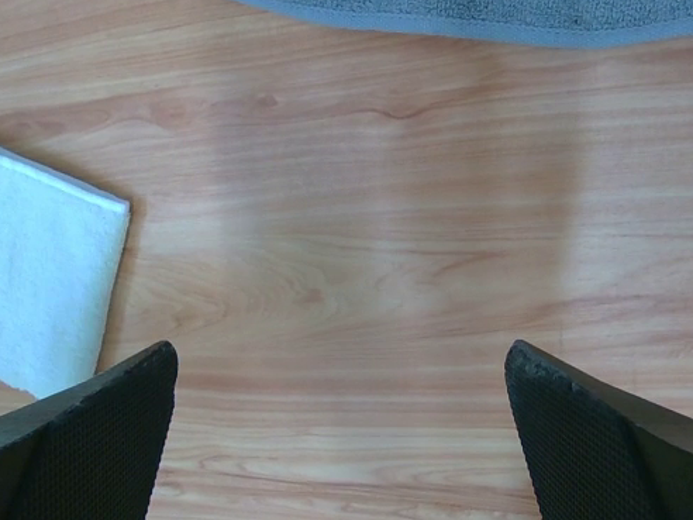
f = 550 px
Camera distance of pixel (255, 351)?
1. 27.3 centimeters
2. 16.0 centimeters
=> 1. 27.3 centimeters
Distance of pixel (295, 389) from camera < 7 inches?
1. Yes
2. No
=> 2. No
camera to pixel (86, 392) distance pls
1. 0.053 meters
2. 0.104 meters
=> 2. 0.104 meters
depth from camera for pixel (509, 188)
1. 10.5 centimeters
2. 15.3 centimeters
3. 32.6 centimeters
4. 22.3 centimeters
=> 4. 22.3 centimeters
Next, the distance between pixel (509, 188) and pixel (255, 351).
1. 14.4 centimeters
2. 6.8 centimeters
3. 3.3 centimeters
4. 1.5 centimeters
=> 1. 14.4 centimeters
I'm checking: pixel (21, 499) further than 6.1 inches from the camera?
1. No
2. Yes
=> 1. No
